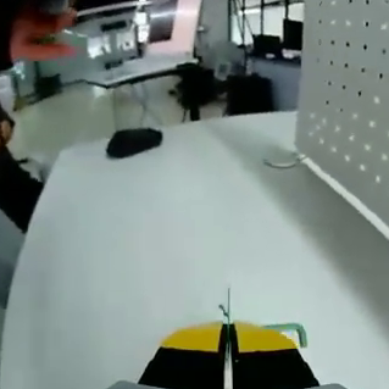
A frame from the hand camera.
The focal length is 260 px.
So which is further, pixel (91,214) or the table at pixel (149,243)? pixel (91,214)
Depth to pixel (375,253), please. 19.8cm
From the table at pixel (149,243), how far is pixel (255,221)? 10.8cm
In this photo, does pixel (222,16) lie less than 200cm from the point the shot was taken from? nope
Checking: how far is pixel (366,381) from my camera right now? 10.7cm
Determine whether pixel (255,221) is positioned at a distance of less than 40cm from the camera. yep
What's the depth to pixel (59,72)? 436.1cm
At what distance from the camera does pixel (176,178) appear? 34.2cm
